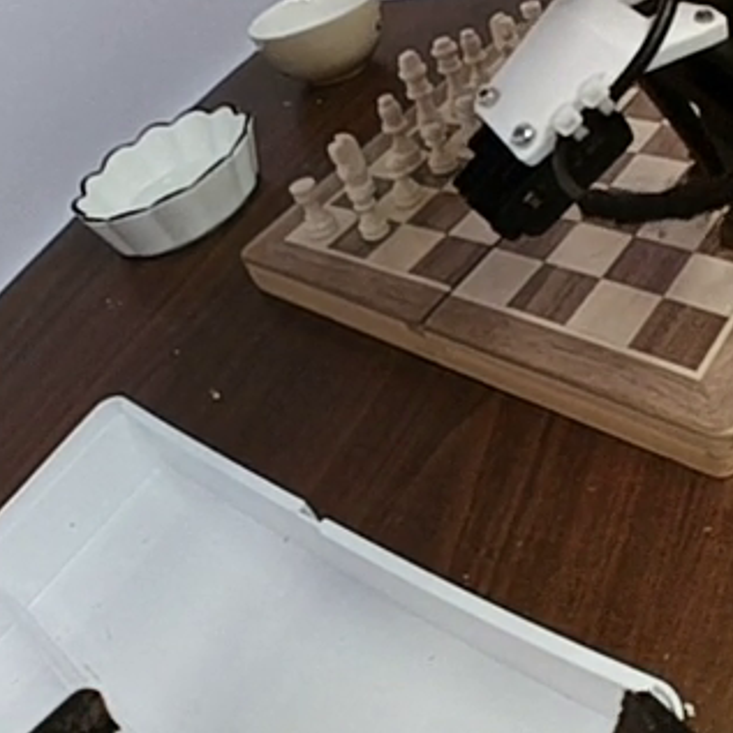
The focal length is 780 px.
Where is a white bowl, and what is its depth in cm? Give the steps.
Position in the image: (317, 35)
Opposite edges: (265, 54), (381, 15)
Span in pixels = √((381 - 265)² + (54 - 15)²) = 122 px
True span ≈ 9.9 cm
Depth = focal length × true span / span in pixels = 780 × 9.9 / 122 = 63.3 cm
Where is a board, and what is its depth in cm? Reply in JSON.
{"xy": [650, 334], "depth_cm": 28.6}
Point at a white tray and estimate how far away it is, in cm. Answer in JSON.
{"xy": [322, 706], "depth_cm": 24.5}
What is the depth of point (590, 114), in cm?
21.2
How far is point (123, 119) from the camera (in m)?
0.691
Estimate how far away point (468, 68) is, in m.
0.464
